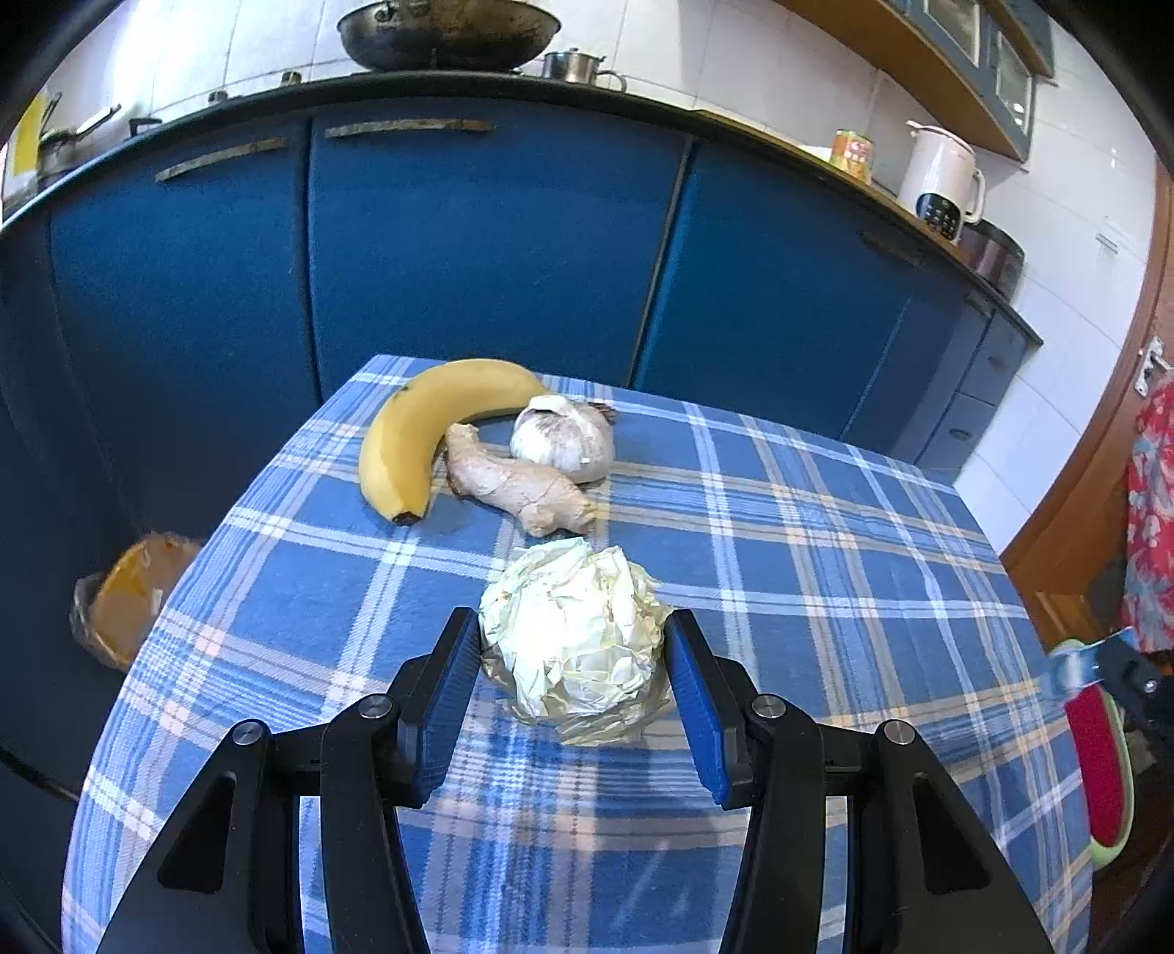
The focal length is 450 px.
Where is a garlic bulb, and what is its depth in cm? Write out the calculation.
Pixel: (564, 435)
Endpoints: (513, 426), (613, 449)
Size in the image = √((613 - 513)² + (449 - 426)²) = 103 px
Real size ≈ 5.3 cm
Distance from the camera = focal length · real size / size in the image = 450 · 5.3 / 103 = 23.2 cm
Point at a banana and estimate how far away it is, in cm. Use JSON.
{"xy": [470, 389], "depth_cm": 24.7}
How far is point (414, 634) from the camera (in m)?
0.161
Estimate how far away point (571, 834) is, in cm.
11.5
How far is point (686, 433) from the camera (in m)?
0.295
